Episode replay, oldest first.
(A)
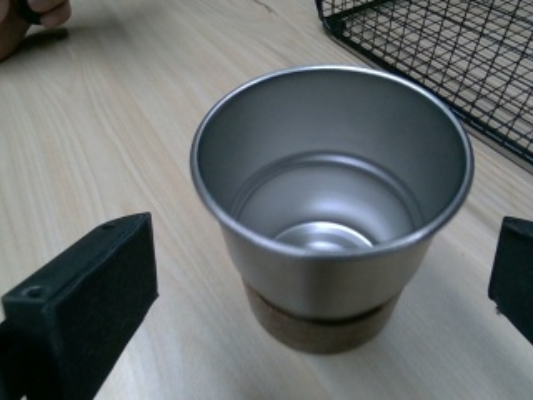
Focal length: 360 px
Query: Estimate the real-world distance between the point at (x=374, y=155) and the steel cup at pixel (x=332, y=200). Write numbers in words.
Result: Three centimetres.
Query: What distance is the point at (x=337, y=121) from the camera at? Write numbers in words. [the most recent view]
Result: Fourteen centimetres.
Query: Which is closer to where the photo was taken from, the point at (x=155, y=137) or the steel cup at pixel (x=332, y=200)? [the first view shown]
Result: The steel cup at pixel (x=332, y=200).
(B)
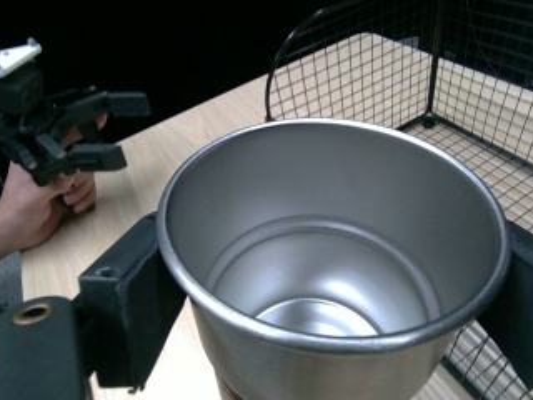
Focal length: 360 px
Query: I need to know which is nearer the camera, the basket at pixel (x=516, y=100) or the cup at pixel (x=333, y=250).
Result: The cup.
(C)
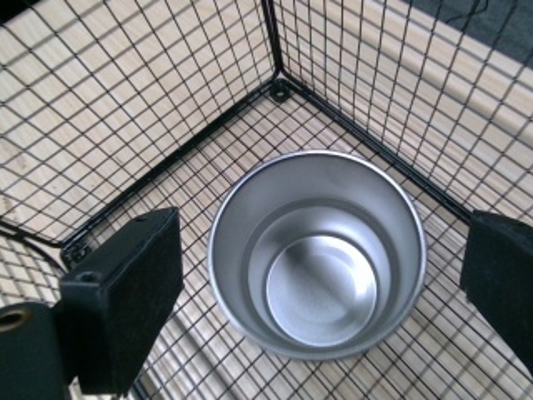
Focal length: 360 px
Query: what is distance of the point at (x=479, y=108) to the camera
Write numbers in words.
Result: Twenty-four centimetres.
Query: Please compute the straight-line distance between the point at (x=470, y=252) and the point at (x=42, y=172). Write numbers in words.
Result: Thirty centimetres.
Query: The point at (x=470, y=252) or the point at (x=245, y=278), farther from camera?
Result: The point at (x=245, y=278).
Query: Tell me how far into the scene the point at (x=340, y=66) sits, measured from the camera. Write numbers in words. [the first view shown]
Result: Thirteen centimetres.
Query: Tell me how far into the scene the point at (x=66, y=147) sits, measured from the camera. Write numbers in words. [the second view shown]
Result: Forty centimetres.
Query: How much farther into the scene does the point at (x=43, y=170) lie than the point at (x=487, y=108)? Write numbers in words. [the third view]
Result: Five centimetres.
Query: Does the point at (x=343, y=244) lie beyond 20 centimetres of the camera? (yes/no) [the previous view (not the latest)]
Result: No.
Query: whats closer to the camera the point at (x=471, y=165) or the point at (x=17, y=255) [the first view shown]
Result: The point at (x=471, y=165).
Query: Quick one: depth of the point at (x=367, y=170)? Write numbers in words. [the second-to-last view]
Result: Ten centimetres.
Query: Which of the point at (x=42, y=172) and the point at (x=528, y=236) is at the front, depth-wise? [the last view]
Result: The point at (x=528, y=236).
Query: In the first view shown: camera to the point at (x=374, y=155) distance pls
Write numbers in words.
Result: Fourteen centimetres.
